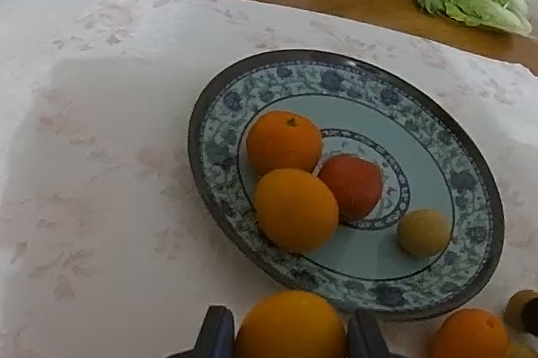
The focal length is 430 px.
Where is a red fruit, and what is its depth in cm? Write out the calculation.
Location: (352, 178)
Edge pixels: (339, 154), (370, 211)
Size in the image = √((370 - 339)² + (211 - 154)²) = 65 px
Actual size ≈ 2.9 cm
Distance = focal length · actual size / size in the image = 430 · 2.9 / 65 = 19.2 cm
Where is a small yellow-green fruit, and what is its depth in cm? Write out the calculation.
Location: (422, 228)
Edge pixels: (424, 209), (424, 257)
Size in the image = 257 - 209 = 48 px
Actual size ≈ 2.3 cm
Distance = focal length · actual size / size in the image = 430 · 2.3 / 48 = 20.6 cm
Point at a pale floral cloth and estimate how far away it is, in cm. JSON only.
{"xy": [30, 248], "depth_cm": 15.6}
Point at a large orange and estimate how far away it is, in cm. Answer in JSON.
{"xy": [469, 349], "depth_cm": 15.5}
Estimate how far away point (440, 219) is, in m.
0.193
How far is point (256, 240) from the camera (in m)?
0.178
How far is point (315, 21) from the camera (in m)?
0.333
